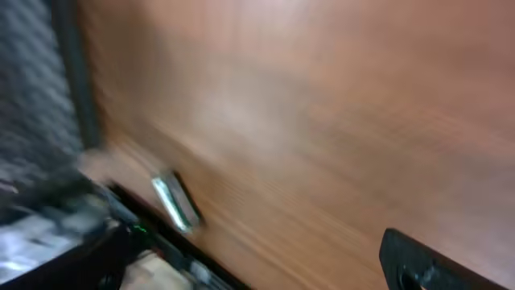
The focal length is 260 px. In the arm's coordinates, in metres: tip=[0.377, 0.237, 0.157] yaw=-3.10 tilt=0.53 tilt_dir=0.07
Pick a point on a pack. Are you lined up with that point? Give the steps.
Pack: at (175, 200)
Where the gripper would land: (354, 111)
Error right in the image ≈ -0.231 m
Error up in the image ≈ -0.177 m
Image right, in the arm's axes = (cos(yaw), sin(yaw)) = (cos(-3.10), sin(-3.10)) = (-0.999, -0.042)
Image up, in the arm's axes = (-sin(yaw), cos(yaw)) = (0.042, -0.999)
Move = error right × image right + error up × image up = -0.231 × (-0.999, -0.042) + (-0.177) × (0.042, -0.999) = (0.223, 0.187) m
Target = tip + move = (0.377, 0.237) + (0.223, 0.187) = (0.600, 0.424) m
Distance to move = √(0.223² + 0.187²) = 0.291 m
Lined up (within 0.02 m)? 0.291 ≥ 0.02, so no
